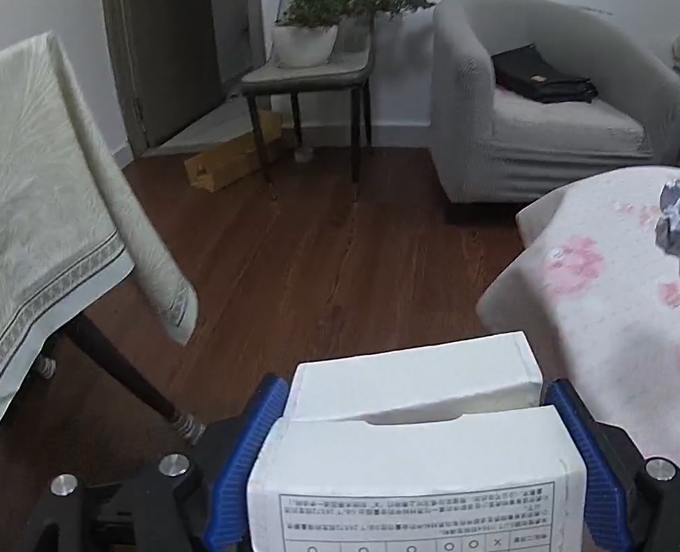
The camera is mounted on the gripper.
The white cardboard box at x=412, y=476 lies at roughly 8cm from the camera.
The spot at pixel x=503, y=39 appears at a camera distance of 122cm.
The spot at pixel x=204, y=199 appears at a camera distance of 154cm.
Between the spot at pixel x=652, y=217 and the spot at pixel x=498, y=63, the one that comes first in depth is the spot at pixel x=652, y=217.
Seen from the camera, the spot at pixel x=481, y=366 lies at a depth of 11cm.
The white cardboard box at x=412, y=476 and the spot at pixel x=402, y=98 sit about 171cm from each other.
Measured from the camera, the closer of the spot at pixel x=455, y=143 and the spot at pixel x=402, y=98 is the spot at pixel x=455, y=143.
